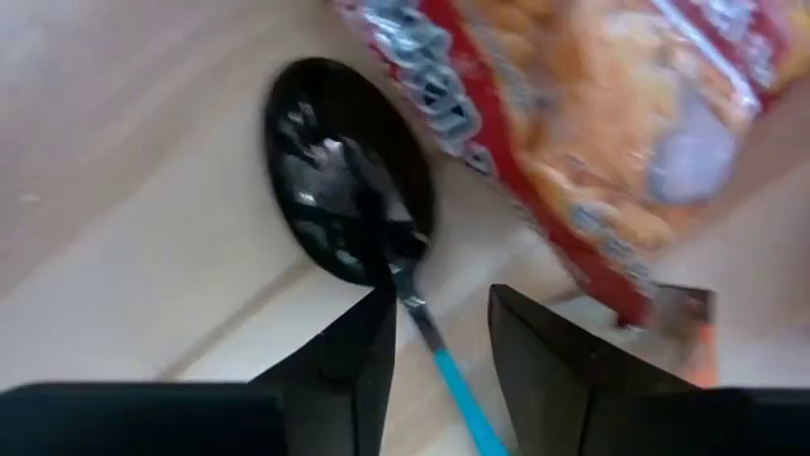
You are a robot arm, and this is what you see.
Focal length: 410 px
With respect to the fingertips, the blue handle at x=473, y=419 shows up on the right side of the frame.
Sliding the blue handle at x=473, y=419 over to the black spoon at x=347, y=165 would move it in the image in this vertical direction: up.
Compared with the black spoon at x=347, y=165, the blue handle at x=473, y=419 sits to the right in the photo.
